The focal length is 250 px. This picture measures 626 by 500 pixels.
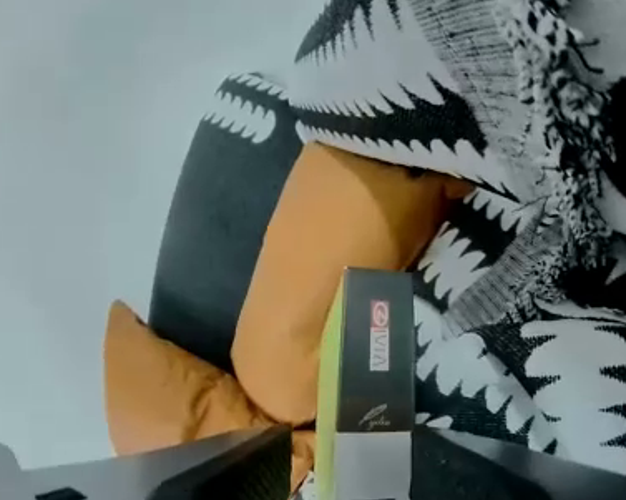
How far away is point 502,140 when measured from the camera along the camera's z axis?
0.077 m

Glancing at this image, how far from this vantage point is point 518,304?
0.109m

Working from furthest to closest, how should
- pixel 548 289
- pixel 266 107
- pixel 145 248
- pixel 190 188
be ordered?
1. pixel 145 248
2. pixel 190 188
3. pixel 266 107
4. pixel 548 289

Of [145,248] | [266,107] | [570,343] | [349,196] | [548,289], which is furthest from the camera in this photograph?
[145,248]

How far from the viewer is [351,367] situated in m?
0.088

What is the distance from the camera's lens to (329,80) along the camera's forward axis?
0.499ft

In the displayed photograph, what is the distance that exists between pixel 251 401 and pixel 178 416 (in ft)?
0.324

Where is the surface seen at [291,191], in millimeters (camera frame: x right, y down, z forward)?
(-23, -61, 269)

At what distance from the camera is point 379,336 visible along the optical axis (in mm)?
91

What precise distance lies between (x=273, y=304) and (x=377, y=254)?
0.409ft

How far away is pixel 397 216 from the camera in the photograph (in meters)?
0.189

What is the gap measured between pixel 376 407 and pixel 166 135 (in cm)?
47.3

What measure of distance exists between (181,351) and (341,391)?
33.9 cm

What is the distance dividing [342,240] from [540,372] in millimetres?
165

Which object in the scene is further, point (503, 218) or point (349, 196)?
point (349, 196)

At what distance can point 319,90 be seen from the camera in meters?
0.179

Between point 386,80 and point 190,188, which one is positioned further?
point 190,188

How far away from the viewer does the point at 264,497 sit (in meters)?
0.060

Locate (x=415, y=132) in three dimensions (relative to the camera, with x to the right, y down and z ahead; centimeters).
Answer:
(5.0, -6.2, 12.1)

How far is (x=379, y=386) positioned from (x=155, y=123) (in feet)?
1.585

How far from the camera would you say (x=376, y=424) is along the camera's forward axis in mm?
77

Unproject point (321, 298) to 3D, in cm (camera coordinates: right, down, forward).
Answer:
(0.7, 4.3, 22.4)

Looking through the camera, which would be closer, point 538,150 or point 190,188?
point 538,150
